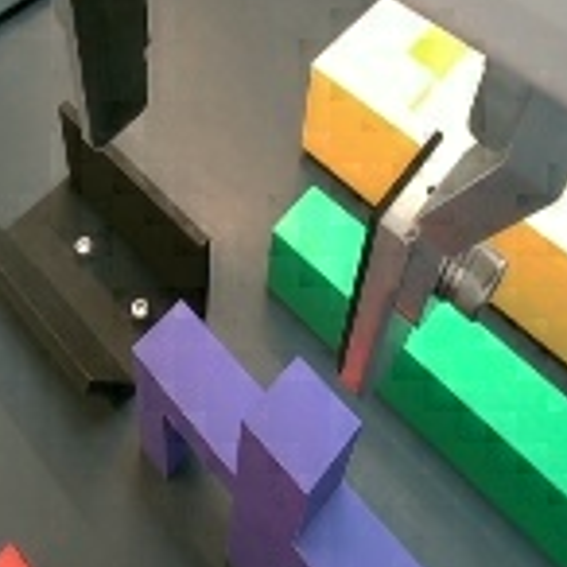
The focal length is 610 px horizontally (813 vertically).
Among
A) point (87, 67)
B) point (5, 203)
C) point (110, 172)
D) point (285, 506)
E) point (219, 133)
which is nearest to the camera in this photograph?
point (87, 67)

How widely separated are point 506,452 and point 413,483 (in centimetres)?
4.6

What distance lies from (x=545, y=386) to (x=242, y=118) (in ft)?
0.772

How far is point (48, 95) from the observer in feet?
1.400

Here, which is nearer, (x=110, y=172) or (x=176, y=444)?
(x=176, y=444)

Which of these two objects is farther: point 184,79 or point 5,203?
point 184,79

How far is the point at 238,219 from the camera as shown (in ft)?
1.280

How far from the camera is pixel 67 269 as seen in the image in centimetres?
34.8

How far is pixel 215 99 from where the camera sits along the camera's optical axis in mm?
443

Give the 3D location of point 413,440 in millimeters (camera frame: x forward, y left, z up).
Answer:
(329, -68, -63)

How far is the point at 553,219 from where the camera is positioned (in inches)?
13.47

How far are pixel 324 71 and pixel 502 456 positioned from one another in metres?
0.196

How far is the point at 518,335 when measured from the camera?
0.371 meters

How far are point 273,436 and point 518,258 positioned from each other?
20.1 centimetres

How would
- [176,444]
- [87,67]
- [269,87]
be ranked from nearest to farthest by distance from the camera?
[87,67] < [176,444] < [269,87]

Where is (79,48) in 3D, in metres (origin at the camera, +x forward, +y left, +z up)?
(0.160, 0.054, 0.047)

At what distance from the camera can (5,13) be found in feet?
1.519

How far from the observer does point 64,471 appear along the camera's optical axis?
29.3 cm

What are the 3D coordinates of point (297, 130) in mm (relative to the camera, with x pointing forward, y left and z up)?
(437, -8, 80)

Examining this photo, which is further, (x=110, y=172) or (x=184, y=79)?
(x=184, y=79)

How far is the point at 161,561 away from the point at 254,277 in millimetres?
142

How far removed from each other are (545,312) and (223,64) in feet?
0.842

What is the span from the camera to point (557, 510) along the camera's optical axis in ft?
0.953
